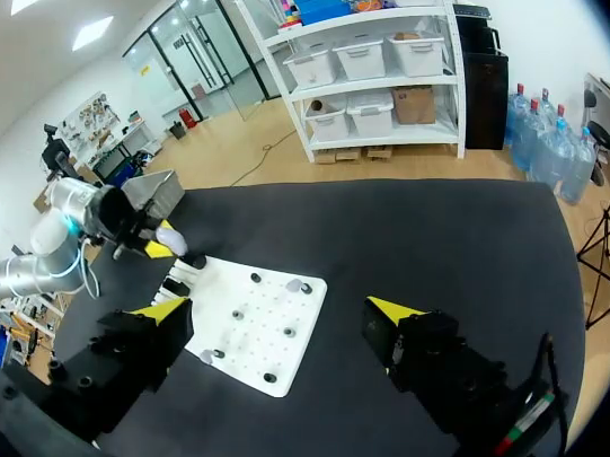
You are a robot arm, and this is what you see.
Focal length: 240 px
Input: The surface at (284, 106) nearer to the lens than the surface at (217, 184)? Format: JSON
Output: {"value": false}
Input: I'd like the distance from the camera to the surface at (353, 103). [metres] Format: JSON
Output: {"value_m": 1.42}
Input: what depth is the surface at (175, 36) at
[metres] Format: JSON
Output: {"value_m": 2.57}
